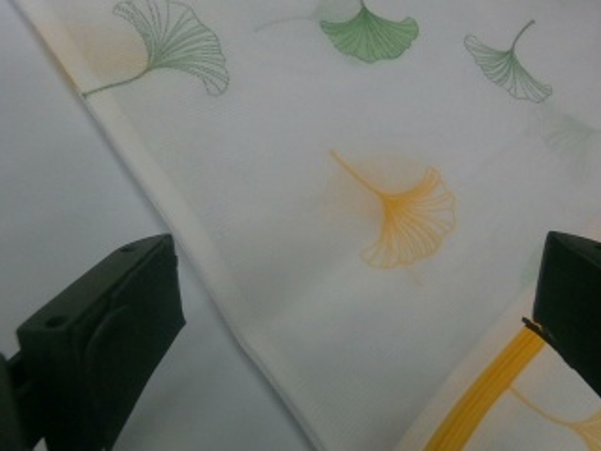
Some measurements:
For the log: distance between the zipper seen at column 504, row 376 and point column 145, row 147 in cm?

about 16.7 centimetres

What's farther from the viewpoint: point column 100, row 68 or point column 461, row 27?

point column 461, row 27

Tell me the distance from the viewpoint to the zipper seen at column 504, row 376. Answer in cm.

about 15.9 centimetres

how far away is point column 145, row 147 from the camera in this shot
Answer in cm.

about 15.6 centimetres

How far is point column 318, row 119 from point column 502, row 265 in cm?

about 10.3 centimetres

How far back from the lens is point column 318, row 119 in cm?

about 17.8 centimetres

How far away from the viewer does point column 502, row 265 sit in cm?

about 17.5 centimetres

